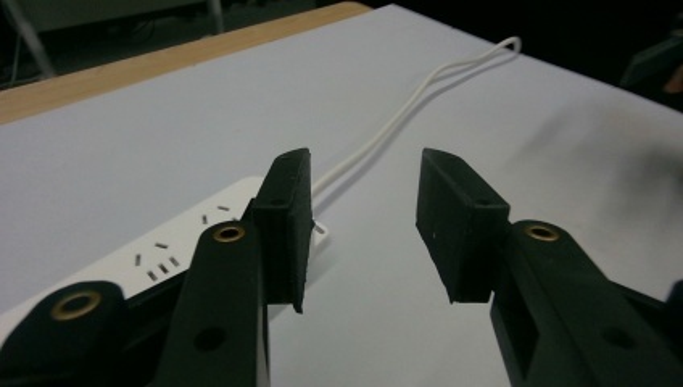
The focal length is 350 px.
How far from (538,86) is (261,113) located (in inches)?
14.79

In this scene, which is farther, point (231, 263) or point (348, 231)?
point (348, 231)

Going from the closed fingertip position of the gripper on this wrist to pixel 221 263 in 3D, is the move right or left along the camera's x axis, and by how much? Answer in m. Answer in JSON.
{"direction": "left", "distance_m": 0.033}

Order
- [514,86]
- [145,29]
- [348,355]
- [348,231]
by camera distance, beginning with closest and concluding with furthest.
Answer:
1. [348,355]
2. [348,231]
3. [514,86]
4. [145,29]

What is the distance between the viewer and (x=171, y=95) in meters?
0.37

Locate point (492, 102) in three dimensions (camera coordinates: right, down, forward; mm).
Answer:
(185, -112, 429)

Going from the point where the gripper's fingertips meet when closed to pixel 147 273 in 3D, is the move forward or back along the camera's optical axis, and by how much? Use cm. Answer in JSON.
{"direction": "forward", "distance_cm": 7.5}

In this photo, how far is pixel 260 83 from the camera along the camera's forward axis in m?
0.41

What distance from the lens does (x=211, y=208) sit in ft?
0.74

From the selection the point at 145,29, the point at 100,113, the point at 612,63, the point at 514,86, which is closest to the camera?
the point at 100,113

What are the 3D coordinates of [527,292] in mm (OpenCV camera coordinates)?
(34, 18, 64)

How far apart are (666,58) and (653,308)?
12.88 inches

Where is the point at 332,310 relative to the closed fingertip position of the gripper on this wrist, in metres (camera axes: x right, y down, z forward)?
(-0.016, 0.070, 0.105)

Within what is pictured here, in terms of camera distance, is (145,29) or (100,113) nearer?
(100,113)

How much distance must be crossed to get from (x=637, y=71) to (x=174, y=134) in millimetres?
403

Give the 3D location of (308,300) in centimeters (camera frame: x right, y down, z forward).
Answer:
(-2.1, 6.7, 22.0)

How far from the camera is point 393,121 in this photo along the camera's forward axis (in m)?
0.35

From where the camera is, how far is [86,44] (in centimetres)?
195.7

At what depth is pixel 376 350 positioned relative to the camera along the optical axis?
20.2 cm

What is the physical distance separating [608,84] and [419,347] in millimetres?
564

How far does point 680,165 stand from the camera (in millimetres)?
368

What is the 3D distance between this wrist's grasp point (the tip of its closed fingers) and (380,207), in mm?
175

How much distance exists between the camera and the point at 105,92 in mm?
384

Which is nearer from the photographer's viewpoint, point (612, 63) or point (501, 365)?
point (501, 365)

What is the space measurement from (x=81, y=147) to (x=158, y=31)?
2.30 meters

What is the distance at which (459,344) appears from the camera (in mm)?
209

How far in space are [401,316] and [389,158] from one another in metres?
0.16
